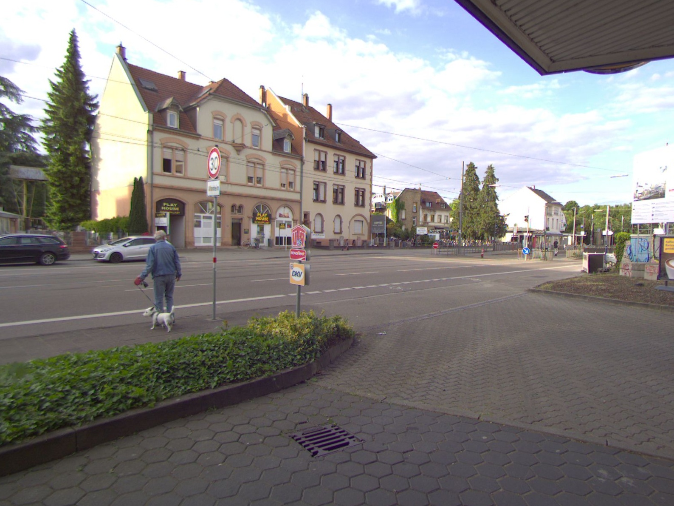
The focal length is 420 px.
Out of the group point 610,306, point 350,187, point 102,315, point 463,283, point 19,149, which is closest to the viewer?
point 102,315

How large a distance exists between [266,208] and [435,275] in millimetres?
26397

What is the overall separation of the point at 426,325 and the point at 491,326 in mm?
1239

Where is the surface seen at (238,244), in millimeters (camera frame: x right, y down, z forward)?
(-9128, -791, 39446)

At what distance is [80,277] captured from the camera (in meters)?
14.5

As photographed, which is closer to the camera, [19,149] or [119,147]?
[119,147]

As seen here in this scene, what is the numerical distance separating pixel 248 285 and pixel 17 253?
48.0 ft

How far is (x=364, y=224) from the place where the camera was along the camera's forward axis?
53.4 meters

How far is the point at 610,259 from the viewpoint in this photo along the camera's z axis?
22731 mm

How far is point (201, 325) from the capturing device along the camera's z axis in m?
7.80

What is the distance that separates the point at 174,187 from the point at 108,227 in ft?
19.8

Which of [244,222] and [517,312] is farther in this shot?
[244,222]

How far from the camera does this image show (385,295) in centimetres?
1251

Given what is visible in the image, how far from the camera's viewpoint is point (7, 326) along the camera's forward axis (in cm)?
783

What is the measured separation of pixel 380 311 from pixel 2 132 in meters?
78.7

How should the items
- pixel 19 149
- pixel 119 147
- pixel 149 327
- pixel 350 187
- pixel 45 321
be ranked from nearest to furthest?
pixel 149 327 < pixel 45 321 < pixel 119 147 < pixel 350 187 < pixel 19 149

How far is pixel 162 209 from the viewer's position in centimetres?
3203

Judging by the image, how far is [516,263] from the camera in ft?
88.6

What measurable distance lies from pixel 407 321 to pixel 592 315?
13.0ft

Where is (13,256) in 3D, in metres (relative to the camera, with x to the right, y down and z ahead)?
(-15.61, 0.17, 20.88)

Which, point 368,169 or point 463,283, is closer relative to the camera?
point 463,283

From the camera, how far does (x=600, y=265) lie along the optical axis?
21.4m

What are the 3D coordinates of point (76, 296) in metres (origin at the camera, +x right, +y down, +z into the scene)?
(-6.61, 1.06, 10.90)
